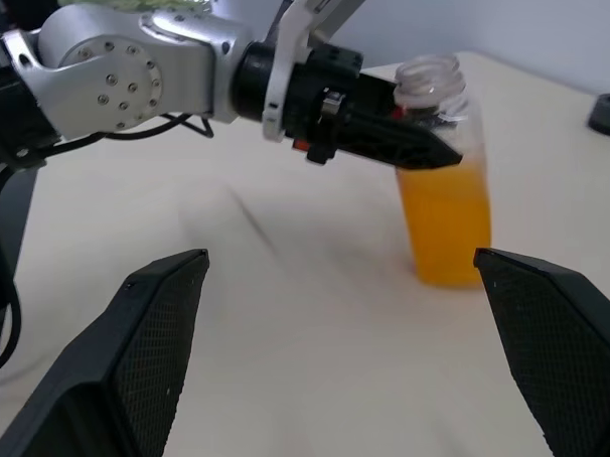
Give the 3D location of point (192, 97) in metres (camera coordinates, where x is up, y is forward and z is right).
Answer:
(0.077, 0.231, -0.066)

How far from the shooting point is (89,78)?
0.20 metres

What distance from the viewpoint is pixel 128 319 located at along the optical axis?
65mm

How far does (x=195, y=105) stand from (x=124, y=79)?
4.1 centimetres

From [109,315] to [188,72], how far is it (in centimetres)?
18.7

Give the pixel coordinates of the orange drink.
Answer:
(442,218)

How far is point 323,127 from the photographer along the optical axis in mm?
217

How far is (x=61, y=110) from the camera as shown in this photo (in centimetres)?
20.5

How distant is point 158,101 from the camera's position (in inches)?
8.78

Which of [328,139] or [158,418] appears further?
[328,139]

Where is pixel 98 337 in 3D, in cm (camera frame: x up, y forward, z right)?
(-1.8, 6.4, -3.3)

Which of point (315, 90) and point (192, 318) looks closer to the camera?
point (192, 318)

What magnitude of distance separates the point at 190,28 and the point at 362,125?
111mm

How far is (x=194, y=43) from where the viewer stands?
21.6cm

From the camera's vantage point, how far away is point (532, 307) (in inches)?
3.13

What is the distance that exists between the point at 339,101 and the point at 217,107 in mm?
77

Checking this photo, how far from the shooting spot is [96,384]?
56 mm

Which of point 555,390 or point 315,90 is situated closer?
point 555,390
